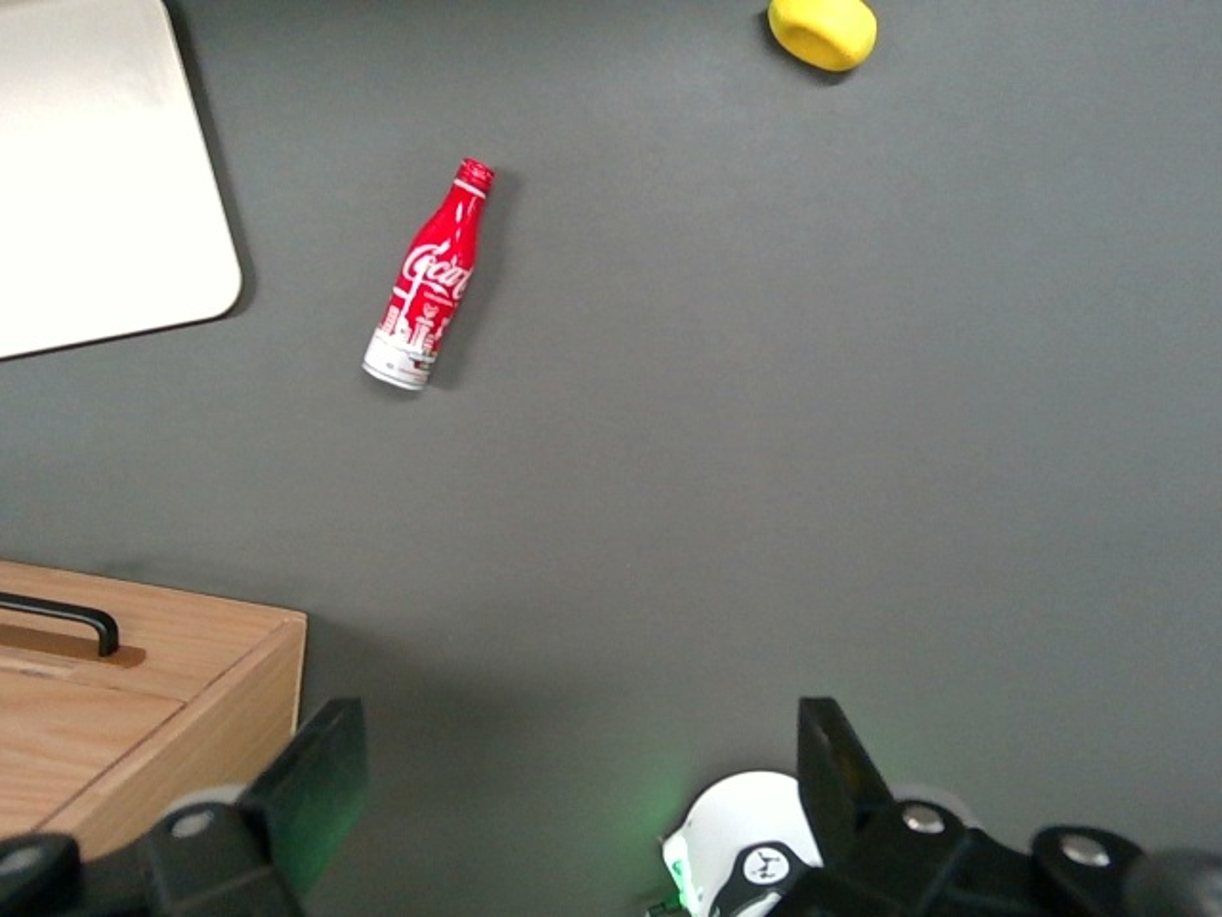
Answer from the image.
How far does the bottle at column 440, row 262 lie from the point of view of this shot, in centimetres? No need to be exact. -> 58 centimetres, roughly.
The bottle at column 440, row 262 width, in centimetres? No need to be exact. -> Just about 5 centimetres.
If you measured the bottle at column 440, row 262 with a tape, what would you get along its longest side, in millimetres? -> Maybe 188 millimetres.
